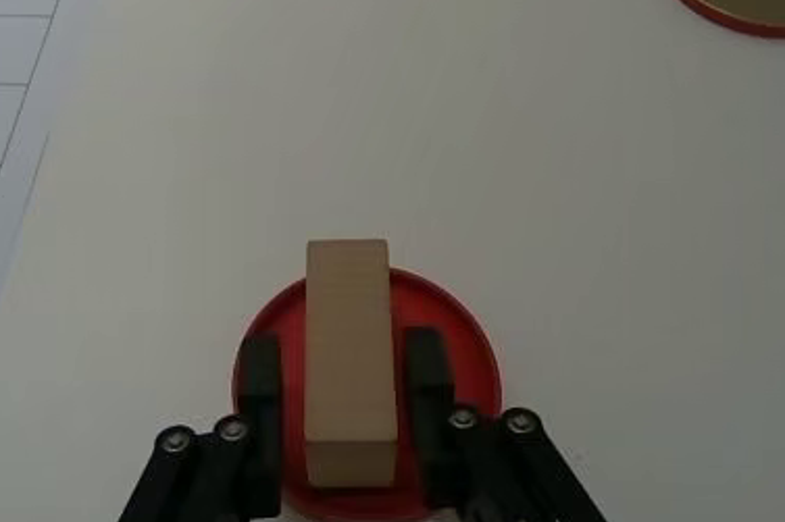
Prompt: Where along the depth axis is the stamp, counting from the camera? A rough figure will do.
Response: 163mm

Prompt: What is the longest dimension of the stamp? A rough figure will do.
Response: 50mm

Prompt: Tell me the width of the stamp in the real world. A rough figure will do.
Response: 17mm

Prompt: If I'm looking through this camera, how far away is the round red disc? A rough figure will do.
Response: 197mm

